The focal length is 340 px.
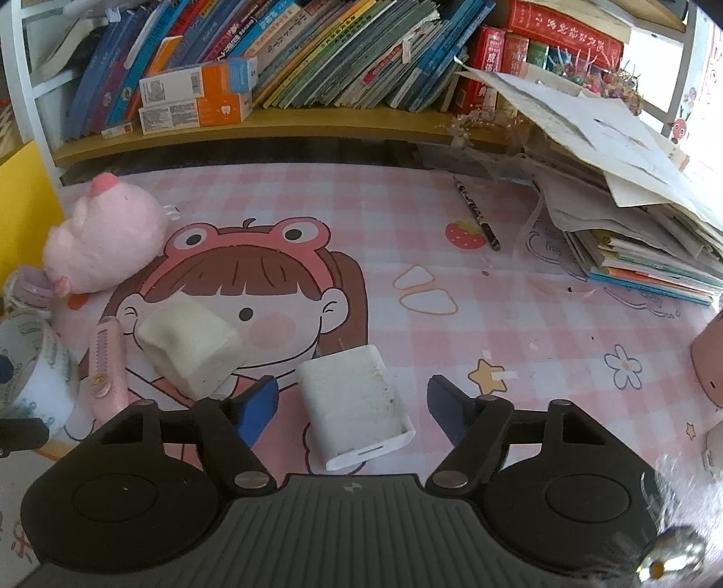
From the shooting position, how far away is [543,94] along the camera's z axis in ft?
0.75

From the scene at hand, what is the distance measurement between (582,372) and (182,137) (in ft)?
1.57

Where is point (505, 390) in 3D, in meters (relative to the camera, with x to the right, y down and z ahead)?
(0.094, 0.053, 0.183)

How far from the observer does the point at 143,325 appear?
0.17 meters

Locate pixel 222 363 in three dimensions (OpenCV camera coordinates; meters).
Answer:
(-0.069, 0.033, 0.170)

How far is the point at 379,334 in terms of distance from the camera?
0.680 ft

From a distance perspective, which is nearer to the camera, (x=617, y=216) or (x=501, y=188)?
(x=617, y=216)

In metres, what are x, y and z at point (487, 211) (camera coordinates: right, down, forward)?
(0.137, -0.091, 0.310)

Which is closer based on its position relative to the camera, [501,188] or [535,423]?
[535,423]

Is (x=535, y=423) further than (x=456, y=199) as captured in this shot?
No

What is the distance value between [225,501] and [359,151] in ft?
1.74

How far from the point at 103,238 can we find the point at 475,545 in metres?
0.25

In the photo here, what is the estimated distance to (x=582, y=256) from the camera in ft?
0.85

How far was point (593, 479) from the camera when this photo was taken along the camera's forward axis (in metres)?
0.04

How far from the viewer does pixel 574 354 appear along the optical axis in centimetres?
20.1

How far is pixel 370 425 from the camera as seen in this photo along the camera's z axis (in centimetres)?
14.1

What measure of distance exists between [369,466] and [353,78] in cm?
41.8

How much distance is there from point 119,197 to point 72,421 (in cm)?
15.0

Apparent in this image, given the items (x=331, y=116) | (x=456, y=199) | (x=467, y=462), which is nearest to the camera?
(x=467, y=462)

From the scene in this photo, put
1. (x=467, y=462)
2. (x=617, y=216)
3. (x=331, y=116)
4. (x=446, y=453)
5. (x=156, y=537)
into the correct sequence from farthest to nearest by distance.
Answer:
(x=331, y=116)
(x=617, y=216)
(x=446, y=453)
(x=467, y=462)
(x=156, y=537)

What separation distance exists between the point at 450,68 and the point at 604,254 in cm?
29.9

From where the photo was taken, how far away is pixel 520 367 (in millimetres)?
194

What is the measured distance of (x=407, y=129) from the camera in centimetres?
35.4
